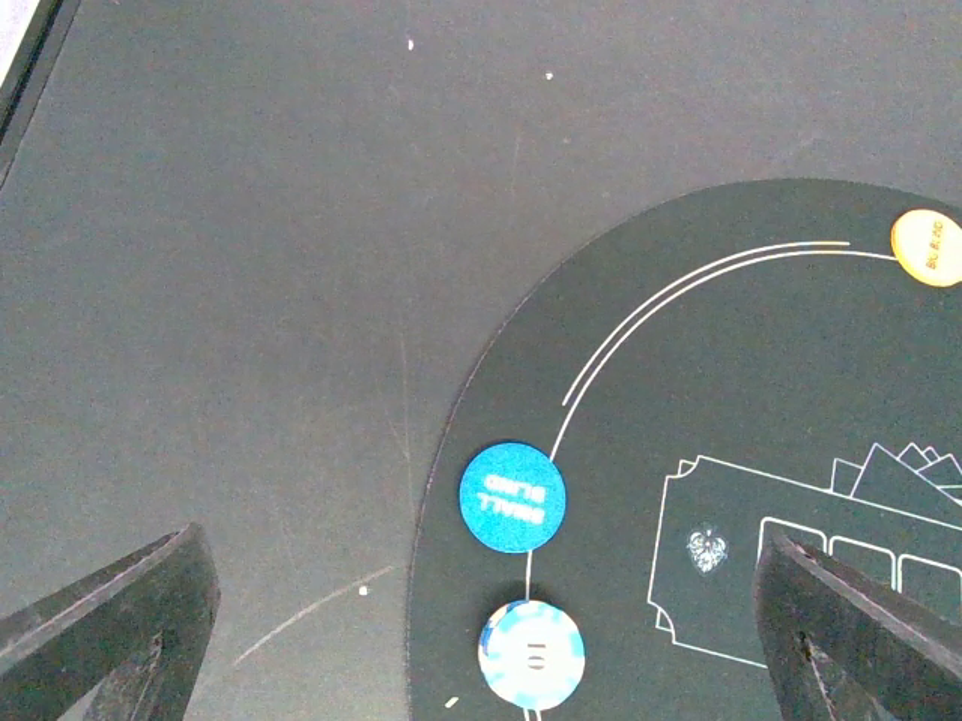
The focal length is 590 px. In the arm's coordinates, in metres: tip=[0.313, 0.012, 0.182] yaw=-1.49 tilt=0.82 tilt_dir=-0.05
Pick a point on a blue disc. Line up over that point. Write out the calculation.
Blue disc: pixel (511, 500)
Spot straight below the gripper: (438, 581)
Gap right in the picture ≈ 0.032 m
Gap up in the picture ≈ 0.034 m
Picture right, in the arm's axes = (cos(yaw), sin(yaw)) = (cos(-1.49), sin(-1.49)) = (0.081, -0.997)
Picture up, in the arm's axes = (-sin(yaw), cos(yaw)) = (0.997, 0.081)
Move = gap right × picture right + gap up × picture up = 0.032 × (0.081, -0.997) + 0.034 × (0.997, 0.081) = (0.036, -0.029) m
Target = tip + move = (0.313, 0.012) + (0.036, -0.029) = (0.349, -0.017) m
Distance to move = √(0.036² + (-0.029)²) = 0.046 m
Lined up already (within 0.02 m)? 0.046 ≥ 0.02, so no
